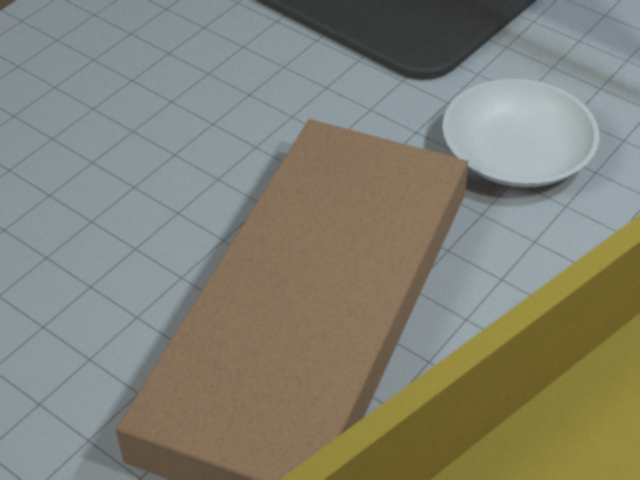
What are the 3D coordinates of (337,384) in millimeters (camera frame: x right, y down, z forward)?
(8, 69, 554)

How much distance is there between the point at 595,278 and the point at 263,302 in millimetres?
165

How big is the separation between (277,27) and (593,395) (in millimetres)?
351

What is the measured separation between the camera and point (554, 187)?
68.6 centimetres

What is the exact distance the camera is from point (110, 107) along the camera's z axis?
740 millimetres

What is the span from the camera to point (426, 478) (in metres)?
0.545

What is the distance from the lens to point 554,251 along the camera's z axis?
651mm

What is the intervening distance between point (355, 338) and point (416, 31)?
0.279 meters

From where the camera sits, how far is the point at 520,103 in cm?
72.3

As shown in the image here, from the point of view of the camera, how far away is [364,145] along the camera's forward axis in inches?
26.27

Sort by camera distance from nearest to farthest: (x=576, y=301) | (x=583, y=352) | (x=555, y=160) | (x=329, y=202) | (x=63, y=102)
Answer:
(x=576, y=301) → (x=583, y=352) → (x=329, y=202) → (x=555, y=160) → (x=63, y=102)

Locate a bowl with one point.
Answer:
[521,132]

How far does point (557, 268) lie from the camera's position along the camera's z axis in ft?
2.109

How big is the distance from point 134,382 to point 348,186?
0.524ft

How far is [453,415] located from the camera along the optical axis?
0.523 m

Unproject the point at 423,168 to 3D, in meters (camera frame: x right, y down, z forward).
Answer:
(0.058, -0.040, 0.654)

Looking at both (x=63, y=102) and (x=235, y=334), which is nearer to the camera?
(x=235, y=334)

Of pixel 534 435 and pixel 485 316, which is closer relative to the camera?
pixel 534 435
